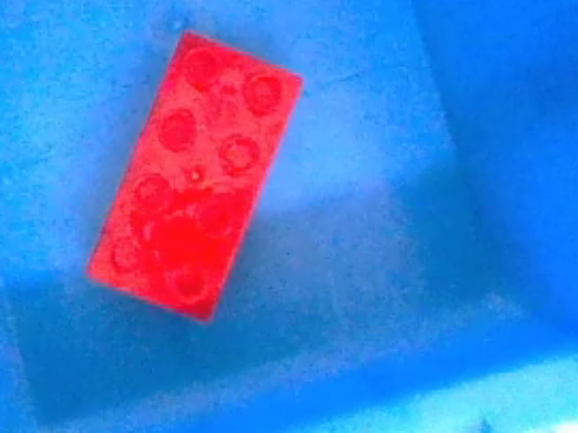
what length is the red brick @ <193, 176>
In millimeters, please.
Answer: 64 millimeters
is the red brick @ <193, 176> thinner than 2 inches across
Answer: Yes
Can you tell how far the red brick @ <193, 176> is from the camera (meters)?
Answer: 0.201 meters
